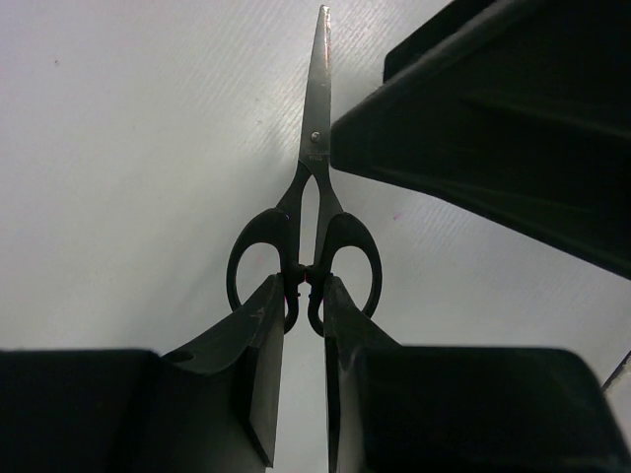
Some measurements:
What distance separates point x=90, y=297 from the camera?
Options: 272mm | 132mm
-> 272mm
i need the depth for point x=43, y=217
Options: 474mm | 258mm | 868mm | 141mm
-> 258mm
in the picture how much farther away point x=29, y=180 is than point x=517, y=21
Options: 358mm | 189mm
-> 189mm
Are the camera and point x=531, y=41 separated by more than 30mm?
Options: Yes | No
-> Yes
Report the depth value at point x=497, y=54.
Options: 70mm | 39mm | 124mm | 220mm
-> 70mm
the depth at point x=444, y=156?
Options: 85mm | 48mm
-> 85mm
